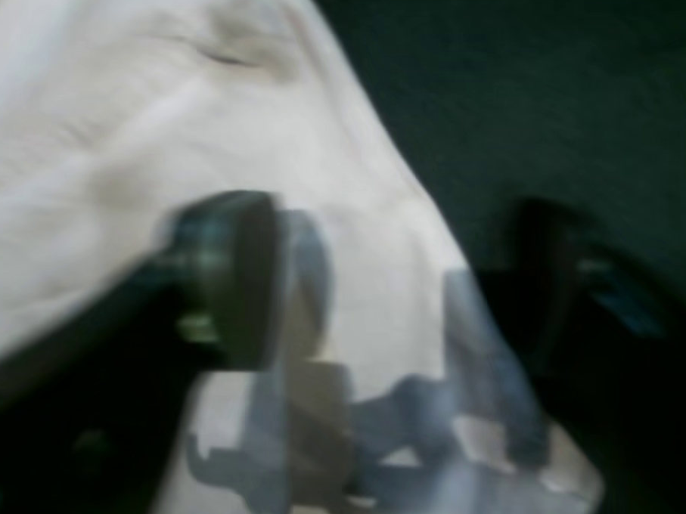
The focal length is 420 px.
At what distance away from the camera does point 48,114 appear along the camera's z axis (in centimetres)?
12.7

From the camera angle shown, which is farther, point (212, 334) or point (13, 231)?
point (13, 231)

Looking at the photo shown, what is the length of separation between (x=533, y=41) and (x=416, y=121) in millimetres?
39

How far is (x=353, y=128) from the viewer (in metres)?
0.110

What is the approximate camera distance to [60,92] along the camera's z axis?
0.413 ft

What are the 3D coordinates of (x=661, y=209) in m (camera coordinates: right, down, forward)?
(0.088, -0.013, 0.104)

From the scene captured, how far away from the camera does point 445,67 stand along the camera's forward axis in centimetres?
11.9

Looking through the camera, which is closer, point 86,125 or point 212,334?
point 212,334

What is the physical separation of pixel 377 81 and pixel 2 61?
0.357ft

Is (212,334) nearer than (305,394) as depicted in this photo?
Yes

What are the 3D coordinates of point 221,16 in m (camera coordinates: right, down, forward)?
(-0.032, -0.064, 0.115)

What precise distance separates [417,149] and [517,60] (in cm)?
3.7

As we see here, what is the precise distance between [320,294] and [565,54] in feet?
0.313

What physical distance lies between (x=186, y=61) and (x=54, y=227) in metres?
0.061

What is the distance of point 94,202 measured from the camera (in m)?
0.126

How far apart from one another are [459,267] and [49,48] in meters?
0.130

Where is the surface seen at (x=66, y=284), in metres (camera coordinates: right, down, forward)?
(-0.080, 0.008, 0.130)

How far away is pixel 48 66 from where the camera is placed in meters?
0.127

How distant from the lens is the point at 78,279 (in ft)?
0.424

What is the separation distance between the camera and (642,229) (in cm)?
10.6

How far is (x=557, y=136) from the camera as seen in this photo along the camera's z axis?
111 millimetres
